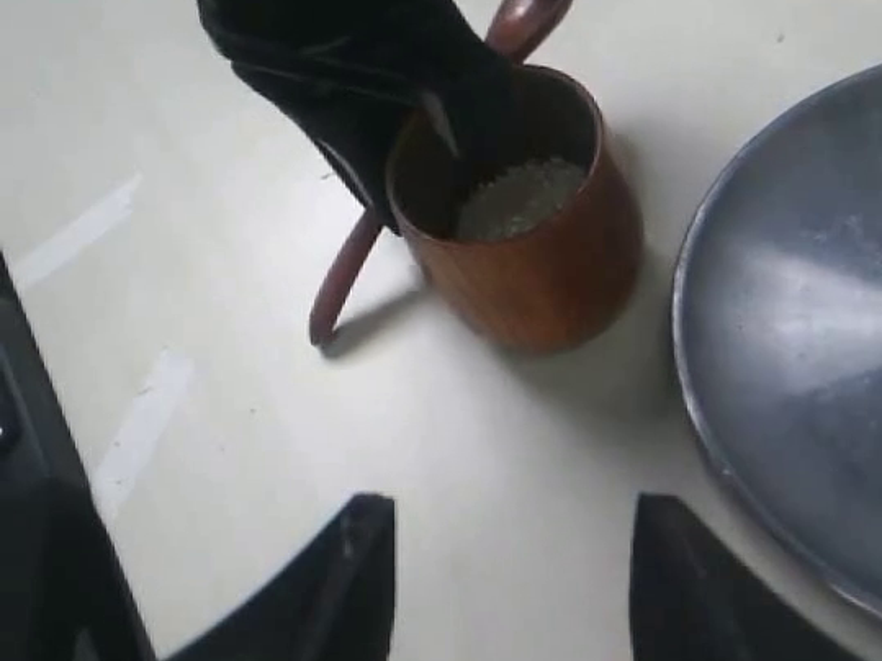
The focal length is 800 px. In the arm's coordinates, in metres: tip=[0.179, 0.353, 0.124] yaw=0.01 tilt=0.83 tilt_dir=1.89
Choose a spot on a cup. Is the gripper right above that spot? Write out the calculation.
Cup: pixel (544, 288)
Spot straight below the gripper: (653, 623)
Offset right in the image ≈ -0.019 m
Offset up in the image ≈ 0.089 m
Image right, in the arm's axes = (cos(yaw), sin(yaw)) = (cos(0.01), sin(0.01)) = (1.000, 0.010)
Image up, in the arm's axes = (-sin(yaw), cos(yaw)) = (-0.010, 1.000)
Move = offset right * image right + offset up * image up = -0.019 * (1.000, 0.010) + 0.089 * (-0.010, 1.000) = (-0.020, 0.089) m
New position = tip + move = (0.179, 0.353) + (-0.020, 0.089) = (0.159, 0.442) m
Length of the move = sqrt((-0.020)^2 + 0.089^2) = 0.091 m
Lined up (within 0.02 m)? 0.091 >= 0.02, so no
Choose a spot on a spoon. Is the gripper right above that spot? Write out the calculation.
Spoon: pixel (517, 22)
Spot straight below the gripper: (653, 623)
Offset right in the image ≈ -0.019 m
Offset up in the image ≈ 0.166 m
Image right, in the arm's axes = (cos(yaw), sin(yaw)) = (cos(0.01), sin(0.01)) = (1.000, 0.010)
Image up, in the arm's axes = (-sin(yaw), cos(yaw)) = (-0.010, 1.000)
Move = offset right * image right + offset up * image up = -0.019 * (1.000, 0.010) + 0.166 * (-0.010, 1.000) = (-0.021, 0.166) m
New position = tip + move = (0.179, 0.353) + (-0.021, 0.166) = (0.158, 0.519) m
Length of the move = sqrt((-0.021)^2 + 0.166^2) = 0.167 m
Lined up (within 0.02 m)? 0.167 >= 0.02, so no
